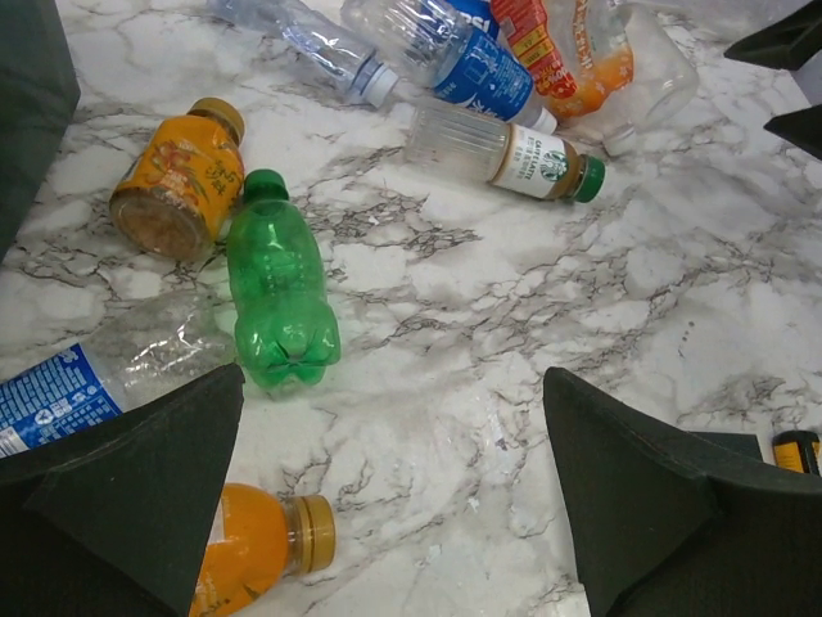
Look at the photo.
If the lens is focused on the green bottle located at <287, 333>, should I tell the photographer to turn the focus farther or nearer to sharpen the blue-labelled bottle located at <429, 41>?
farther
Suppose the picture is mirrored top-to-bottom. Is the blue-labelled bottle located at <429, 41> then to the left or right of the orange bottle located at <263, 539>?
right
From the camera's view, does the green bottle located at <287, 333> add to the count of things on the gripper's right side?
no
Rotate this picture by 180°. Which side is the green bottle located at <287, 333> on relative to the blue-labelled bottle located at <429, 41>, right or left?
right
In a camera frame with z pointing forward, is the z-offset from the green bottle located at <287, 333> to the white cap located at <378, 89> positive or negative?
positive
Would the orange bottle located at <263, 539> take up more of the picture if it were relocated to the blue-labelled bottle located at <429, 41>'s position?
no
